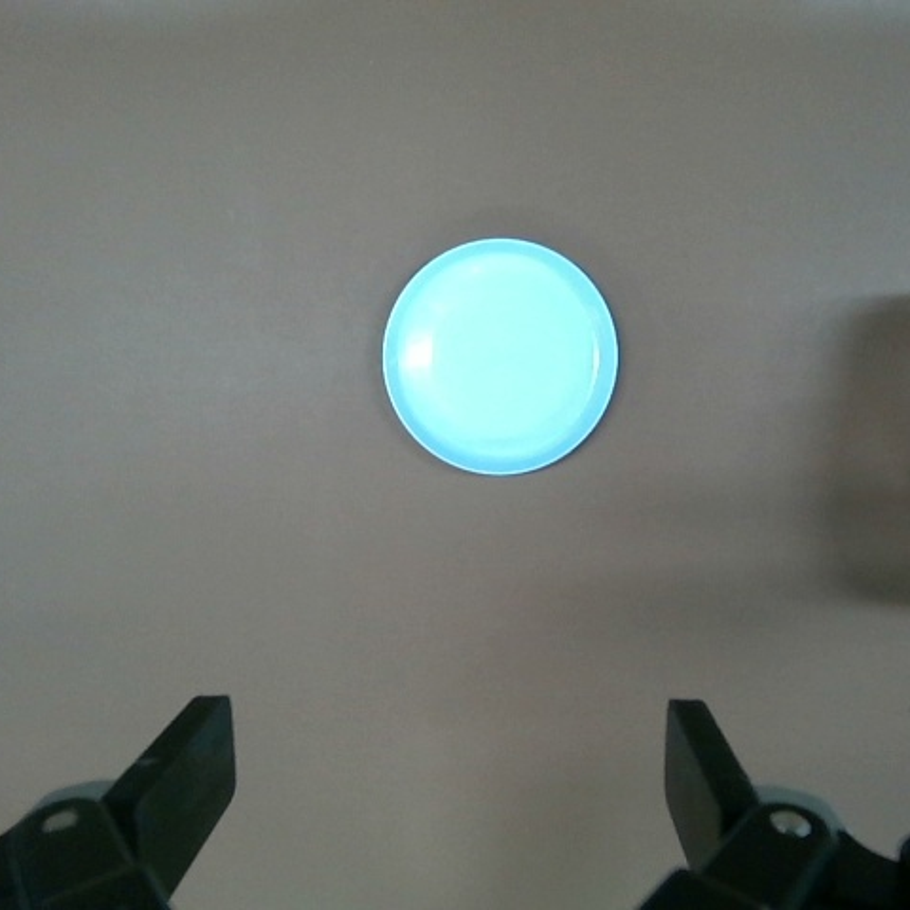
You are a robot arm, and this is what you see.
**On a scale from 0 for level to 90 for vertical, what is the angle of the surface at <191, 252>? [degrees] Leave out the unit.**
0

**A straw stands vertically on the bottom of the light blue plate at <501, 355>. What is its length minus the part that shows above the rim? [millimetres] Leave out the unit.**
11

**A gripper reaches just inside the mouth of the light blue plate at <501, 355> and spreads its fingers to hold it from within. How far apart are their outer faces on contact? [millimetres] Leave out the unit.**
172

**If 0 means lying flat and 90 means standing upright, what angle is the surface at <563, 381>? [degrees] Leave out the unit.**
2

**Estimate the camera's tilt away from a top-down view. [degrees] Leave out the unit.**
5

